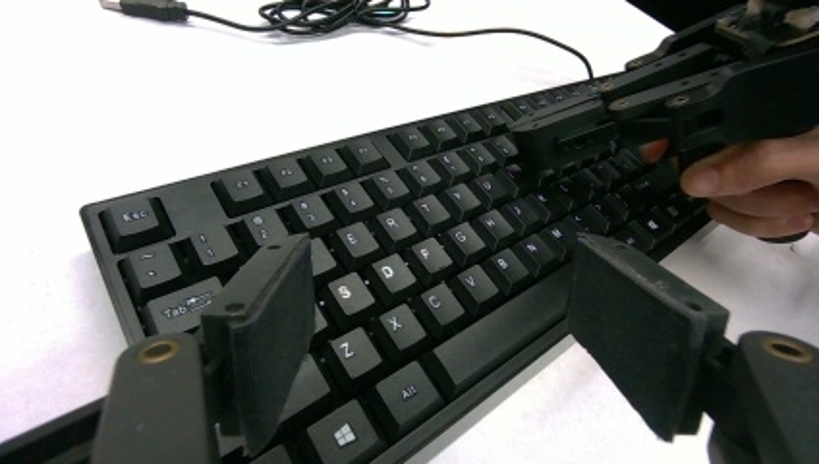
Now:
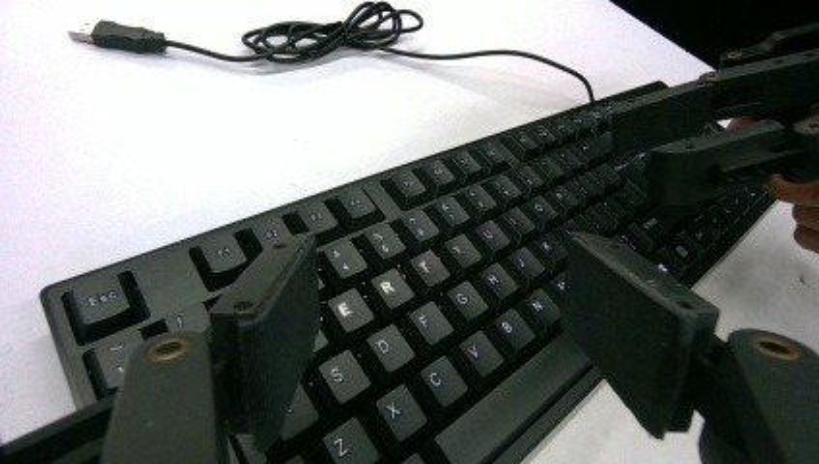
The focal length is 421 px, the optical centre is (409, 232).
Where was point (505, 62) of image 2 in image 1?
[508, 39]
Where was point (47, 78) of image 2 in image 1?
[79, 39]
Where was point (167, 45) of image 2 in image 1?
[188, 14]
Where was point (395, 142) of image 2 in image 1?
[401, 108]
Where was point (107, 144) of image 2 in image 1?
[134, 97]
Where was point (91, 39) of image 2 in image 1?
[119, 7]
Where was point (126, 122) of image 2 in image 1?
[151, 80]
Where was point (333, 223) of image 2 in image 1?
[343, 166]
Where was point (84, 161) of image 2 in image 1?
[113, 111]
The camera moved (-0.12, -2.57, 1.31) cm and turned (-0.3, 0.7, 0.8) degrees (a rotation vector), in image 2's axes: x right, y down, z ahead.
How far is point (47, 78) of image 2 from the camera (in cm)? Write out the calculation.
In image 1: (79, 39)
Lens distortion: small
With the camera's turn undone = (79, 39) rotated by (0.3, -0.7, -0.8) degrees = (67, 39)
Parallax in y = 39 - 78 = -39 px
Pixels from centre = 39 - 232 = -193 px
Depth = (focal length * move down - pixels from centre * move ahead) / parallax = (421 * (-2.57) - (-193) * 1.31) / (-39) = (-1081.97 - (-252.83)) / (-39) = -829.14 / (-39) = 21.3 cm
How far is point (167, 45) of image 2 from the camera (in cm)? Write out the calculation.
In image 1: (188, 14)
Lens distortion: small
With the camera's turn undone = (188, 14) rotated by (0.3, -0.7, -0.8) degrees = (178, 13)
Parallax in y = 13 - 45 = -32 px
Pixels from centre = 13 - 232 = -219 px
Depth = (focal length * move down - pixels from centre * move ahead) / parallax = (421 * (-2.57) - (-219) * 1.31) / (-32) = (-1081.97 - (-286.89)) / (-32) = -795.08 / (-32) = 24.8 cm
